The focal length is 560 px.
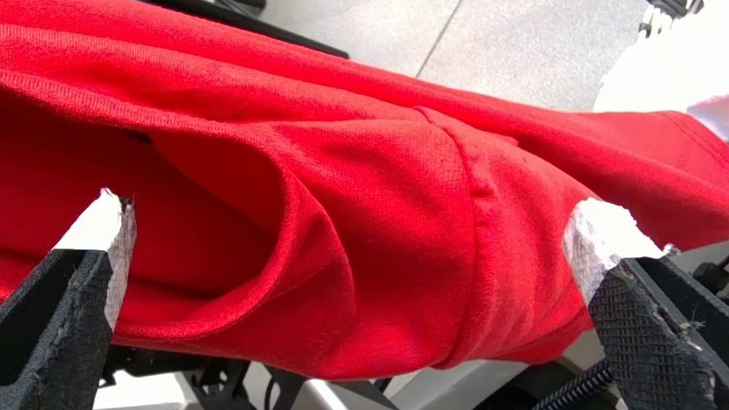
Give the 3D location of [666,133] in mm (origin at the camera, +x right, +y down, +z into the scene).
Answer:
(188, -44, 375)

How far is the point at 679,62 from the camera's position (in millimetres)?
456

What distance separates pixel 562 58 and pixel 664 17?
1.330 ft

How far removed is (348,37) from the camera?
1239 millimetres

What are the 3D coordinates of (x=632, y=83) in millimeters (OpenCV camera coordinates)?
(210, -95, 471)

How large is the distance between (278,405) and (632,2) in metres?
0.724

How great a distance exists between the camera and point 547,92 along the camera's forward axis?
89.6cm

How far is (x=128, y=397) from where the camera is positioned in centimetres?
120.6

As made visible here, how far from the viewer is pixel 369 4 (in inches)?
47.37

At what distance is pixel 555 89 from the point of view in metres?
0.887

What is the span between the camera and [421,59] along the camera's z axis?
108.1cm

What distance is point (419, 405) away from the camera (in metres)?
0.627

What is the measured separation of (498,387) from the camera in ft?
1.984

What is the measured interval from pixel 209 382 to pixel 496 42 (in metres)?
0.722

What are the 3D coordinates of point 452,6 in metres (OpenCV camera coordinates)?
(0.153, -0.355, 1.050)
